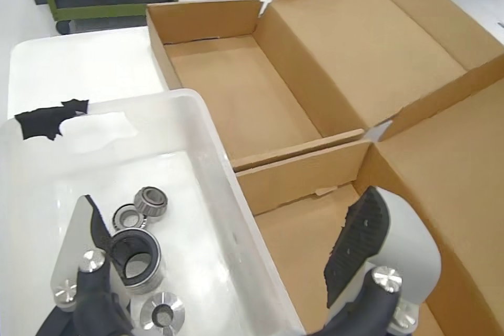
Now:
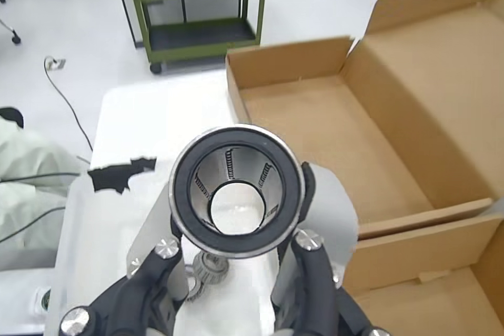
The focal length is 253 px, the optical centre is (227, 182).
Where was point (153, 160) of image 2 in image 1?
[85, 101]
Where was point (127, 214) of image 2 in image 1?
[61, 165]
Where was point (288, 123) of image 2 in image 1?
[210, 78]
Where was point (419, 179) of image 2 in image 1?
[316, 122]
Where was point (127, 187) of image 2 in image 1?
[59, 134]
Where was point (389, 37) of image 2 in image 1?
[291, 2]
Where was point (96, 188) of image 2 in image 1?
[25, 136]
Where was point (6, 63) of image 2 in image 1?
out of view
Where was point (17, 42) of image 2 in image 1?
out of view
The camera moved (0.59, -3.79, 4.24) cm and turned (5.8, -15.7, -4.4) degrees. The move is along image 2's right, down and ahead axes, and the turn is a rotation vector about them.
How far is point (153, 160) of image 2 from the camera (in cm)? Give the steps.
Same point in image 1: (85, 101)
Lens distortion: small
Without the rotation = (85, 101) rotated by (-5.8, 15.7, 4.4) degrees = (173, 128)
Disparity in y = 128 - 160 = -32 px
Pixels from centre = 128 - 182 = -54 px
Depth = (focal length * move down - pixels from centre * move ahead) / disparity = (253 * (-3.79) - (-54) * 4.24) / (-32) = (-958.87 - (-228.96)) / (-32) = -729.91 / (-32) = 22.8 cm
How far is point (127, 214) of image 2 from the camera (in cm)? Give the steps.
Same point in image 1: (61, 165)
Lens distortion: small
Without the rotation = (61, 165) rotated by (-5.8, 15.7, 4.4) degrees = (148, 183)
Disparity in y = 183 - 214 = -31 px
Pixels from centre = 183 - 182 = 1 px
Depth = (focal length * move down - pixels from centre * move ahead) / disparity = (253 * (-3.79) - 1 * 4.24) / (-31) = (-958.87 - 4.24) / (-31) = -963.11 / (-31) = 31.1 cm
